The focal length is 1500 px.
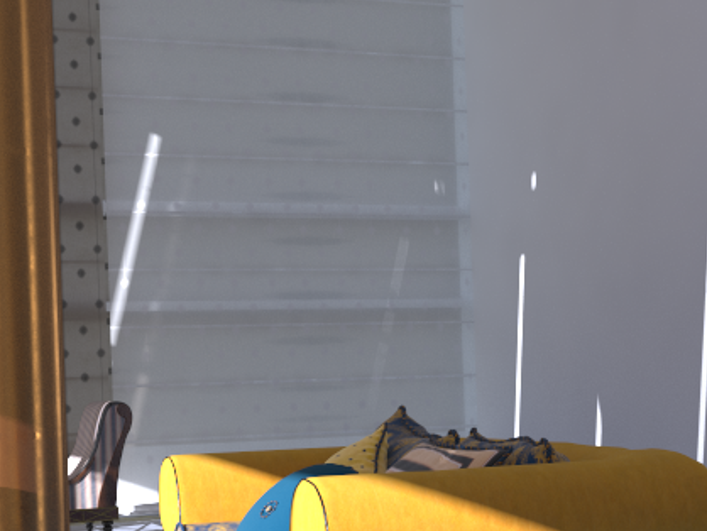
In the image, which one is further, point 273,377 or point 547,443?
point 273,377

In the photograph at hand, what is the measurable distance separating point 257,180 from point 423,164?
5.34 ft

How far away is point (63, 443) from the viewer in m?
6.85

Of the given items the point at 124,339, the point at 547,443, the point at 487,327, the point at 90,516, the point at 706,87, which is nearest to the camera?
the point at 547,443

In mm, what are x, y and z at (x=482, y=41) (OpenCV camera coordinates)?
(1204, -2067, 14064)

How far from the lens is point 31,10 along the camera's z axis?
271 inches

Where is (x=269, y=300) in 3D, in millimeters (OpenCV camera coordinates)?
(-748, 317, 13570)

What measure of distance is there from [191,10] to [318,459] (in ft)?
30.6

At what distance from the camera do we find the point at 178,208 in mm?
13365

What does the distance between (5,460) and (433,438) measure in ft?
10.3

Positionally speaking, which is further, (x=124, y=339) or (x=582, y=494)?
(x=124, y=339)

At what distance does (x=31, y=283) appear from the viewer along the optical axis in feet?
22.2

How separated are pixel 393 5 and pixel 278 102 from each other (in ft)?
4.89

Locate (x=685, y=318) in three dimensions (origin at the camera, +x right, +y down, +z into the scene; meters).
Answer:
(2.41, 0.38, 10.77)

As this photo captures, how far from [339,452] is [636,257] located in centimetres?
742

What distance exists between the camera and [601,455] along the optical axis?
3.75 meters

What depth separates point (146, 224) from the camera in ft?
43.5

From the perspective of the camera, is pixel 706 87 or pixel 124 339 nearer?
pixel 706 87

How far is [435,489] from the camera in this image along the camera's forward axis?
3.26 metres

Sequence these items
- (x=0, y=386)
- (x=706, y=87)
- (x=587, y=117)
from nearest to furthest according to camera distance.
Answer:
(x=0, y=386) → (x=706, y=87) → (x=587, y=117)

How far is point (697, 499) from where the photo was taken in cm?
342

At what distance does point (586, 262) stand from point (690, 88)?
6.46 feet

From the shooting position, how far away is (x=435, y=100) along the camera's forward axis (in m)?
14.3
